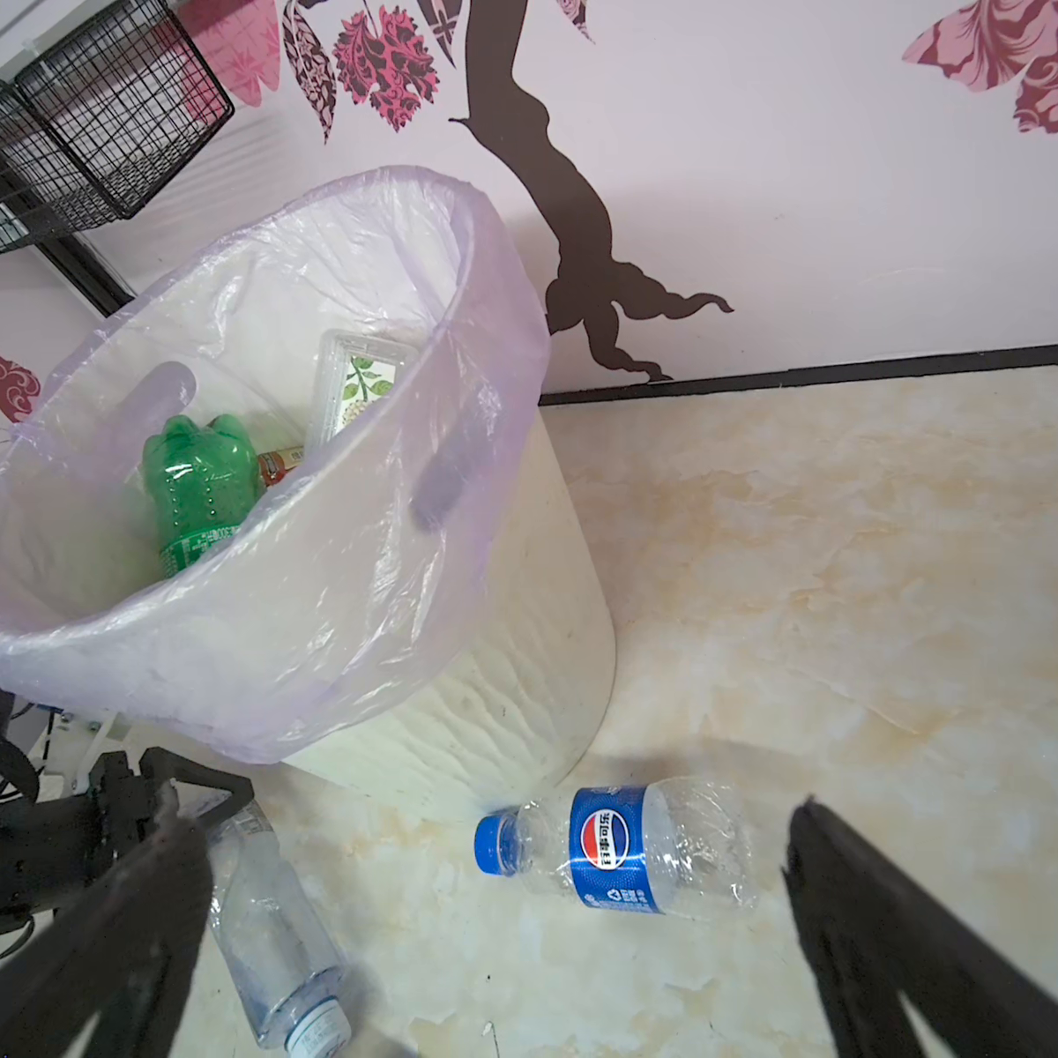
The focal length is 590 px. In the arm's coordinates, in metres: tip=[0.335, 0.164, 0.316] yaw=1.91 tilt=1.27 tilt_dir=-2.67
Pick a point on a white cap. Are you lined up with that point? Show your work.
White cap: pixel (323, 1023)
Where the gripper would land, going straight down: (726, 1031)
Gap right in the picture ≈ -0.214 m
Gap up in the picture ≈ 0.010 m
Picture right, in the arm's axes = (cos(yaw), sin(yaw)) = (cos(1.91), sin(1.91)) = (-0.333, 0.943)
Picture up, in the arm's axes = (-sin(yaw), cos(yaw)) = (-0.943, -0.333)
Move = gap right × picture right + gap up × picture up = -0.214 × (-0.333, 0.943) + 0.010 × (-0.943, -0.333) = (0.062, -0.205) m
New position = tip + move = (0.335, 0.164) + (0.062, -0.205) = (0.397, -0.041) m
Length of the move = √(0.062² + (-0.205)²) = 0.214 m
Lined up (within 0.02 m)? 0.214 ≥ 0.02, so no
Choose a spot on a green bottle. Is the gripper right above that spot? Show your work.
Green bottle: pixel (199, 468)
Where the gripper would land, going straight down: (726, 1031)
Gap right in the picture ≈ -0.203 m
Gap up in the picture ≈ 0.224 m
Picture right, in the arm's axes = (cos(yaw), sin(yaw)) = (cos(1.91), sin(1.91)) = (-0.333, 0.943)
Picture up, in the arm's axes = (-sin(yaw), cos(yaw)) = (-0.943, -0.333)
Move = gap right × picture right + gap up × picture up = -0.203 × (-0.333, 0.943) + 0.224 × (-0.943, -0.333) = (-0.144, -0.266) m
New position = tip + move = (0.335, 0.164) + (-0.144, -0.266) = (0.191, -0.102) m
Length of the move = √((-0.144)² + (-0.266)²) = 0.302 m
Lined up (within 0.02 m)? 0.302 ≥ 0.02, so no
